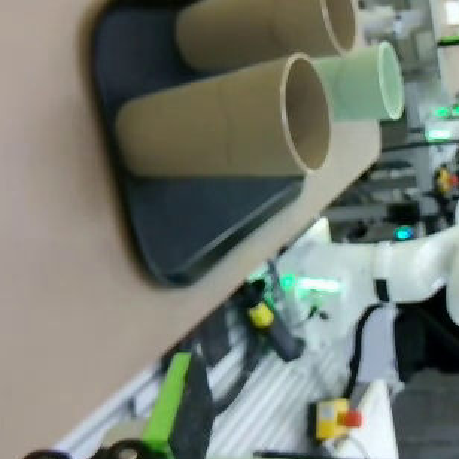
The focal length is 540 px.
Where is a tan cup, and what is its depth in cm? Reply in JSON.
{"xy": [298, 12], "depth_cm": 43.7}
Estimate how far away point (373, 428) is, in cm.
112.8
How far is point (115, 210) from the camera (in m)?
0.415
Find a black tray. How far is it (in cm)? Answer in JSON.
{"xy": [185, 221], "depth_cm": 49.5}
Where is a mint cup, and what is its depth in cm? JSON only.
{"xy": [361, 79], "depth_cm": 56.5}
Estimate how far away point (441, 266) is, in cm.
94.4
